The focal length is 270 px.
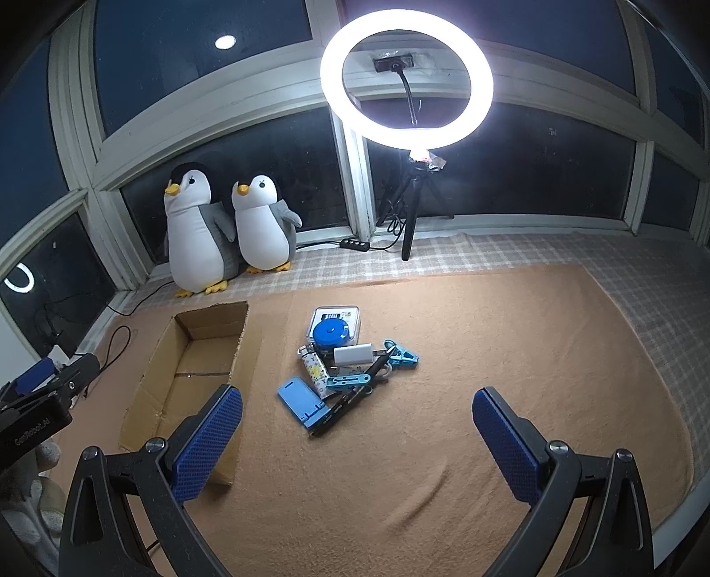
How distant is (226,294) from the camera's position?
0.544m

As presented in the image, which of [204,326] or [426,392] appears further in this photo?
[204,326]

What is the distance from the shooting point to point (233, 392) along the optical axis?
10.0 cm

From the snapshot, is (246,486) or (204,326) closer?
(246,486)

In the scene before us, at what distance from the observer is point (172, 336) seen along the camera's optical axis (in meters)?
0.395

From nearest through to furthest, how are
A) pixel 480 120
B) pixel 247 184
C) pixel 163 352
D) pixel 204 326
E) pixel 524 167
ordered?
pixel 480 120 < pixel 163 352 < pixel 204 326 < pixel 247 184 < pixel 524 167

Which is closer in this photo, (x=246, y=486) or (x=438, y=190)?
(x=246, y=486)

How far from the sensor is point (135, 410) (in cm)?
27.5

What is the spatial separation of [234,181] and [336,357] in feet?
1.643

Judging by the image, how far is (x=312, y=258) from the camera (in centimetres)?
59.6

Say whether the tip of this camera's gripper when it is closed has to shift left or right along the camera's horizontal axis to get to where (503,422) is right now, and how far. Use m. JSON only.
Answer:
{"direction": "right", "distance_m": 0.049}

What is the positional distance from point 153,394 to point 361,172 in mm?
553

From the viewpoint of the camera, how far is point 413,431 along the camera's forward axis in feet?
0.922

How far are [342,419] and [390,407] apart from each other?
0.192ft

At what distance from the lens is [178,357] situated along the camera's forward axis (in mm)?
398

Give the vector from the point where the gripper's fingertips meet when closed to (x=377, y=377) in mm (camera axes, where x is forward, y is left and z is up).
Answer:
(208, -25, -51)

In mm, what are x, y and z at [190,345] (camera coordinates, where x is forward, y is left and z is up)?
(429, 301, -67)

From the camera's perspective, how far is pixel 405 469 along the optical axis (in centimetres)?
24.9

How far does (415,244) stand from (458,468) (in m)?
0.460

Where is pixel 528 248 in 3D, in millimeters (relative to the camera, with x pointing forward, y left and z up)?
(516, -385, 134)

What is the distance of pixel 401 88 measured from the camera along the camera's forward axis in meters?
0.377

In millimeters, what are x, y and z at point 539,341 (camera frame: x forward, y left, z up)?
(337, -270, -49)

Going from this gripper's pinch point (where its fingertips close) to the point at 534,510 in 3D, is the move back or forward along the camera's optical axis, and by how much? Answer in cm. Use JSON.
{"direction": "back", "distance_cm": 8.8}

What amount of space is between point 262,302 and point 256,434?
0.264 m

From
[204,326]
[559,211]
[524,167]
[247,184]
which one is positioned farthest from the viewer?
[559,211]

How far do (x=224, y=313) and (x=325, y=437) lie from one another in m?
0.256

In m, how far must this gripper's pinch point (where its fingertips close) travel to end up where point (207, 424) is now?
0.073
